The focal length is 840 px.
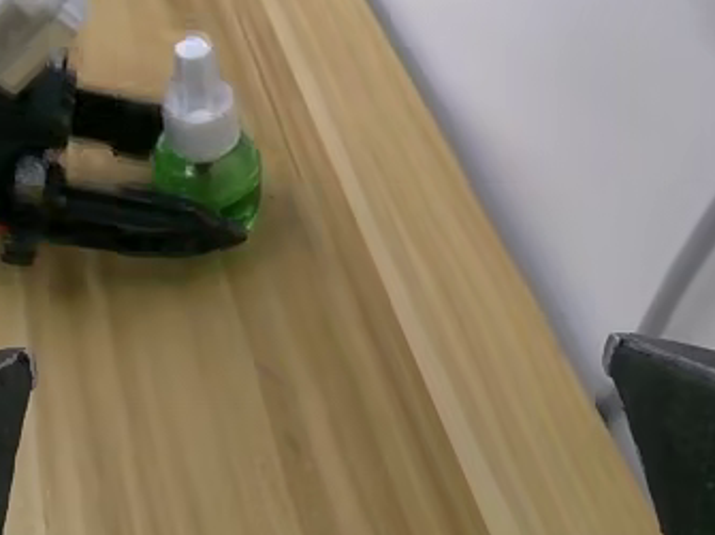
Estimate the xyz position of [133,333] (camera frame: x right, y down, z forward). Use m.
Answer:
(-0.080, 0.024, 0.290)

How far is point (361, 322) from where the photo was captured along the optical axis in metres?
0.300

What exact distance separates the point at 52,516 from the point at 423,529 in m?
0.115

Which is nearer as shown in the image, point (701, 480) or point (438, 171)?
point (701, 480)

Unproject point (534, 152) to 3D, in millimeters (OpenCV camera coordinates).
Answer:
(69, -46, 342)

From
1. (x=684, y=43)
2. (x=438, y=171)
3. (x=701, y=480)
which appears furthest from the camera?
(x=438, y=171)

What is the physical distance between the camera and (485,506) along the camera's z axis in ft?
0.867

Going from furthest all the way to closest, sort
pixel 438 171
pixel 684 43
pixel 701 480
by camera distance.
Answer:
pixel 438 171, pixel 684 43, pixel 701 480

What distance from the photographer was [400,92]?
380 millimetres

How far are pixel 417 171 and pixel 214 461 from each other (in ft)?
0.494

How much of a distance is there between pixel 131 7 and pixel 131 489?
255mm

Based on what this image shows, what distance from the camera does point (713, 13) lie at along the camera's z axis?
0.241 meters

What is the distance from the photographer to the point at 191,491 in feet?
0.842

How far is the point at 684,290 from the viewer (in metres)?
0.268

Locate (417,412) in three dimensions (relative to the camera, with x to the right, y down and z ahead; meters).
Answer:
(0.019, 0.049, 0.281)

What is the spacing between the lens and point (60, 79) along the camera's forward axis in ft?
0.960

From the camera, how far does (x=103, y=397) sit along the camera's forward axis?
0.273 m

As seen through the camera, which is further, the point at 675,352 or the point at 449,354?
the point at 449,354

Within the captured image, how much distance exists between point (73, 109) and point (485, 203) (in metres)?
0.181

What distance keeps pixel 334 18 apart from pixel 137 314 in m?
0.195

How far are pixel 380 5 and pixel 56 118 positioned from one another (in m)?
0.223

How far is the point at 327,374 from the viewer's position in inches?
11.30
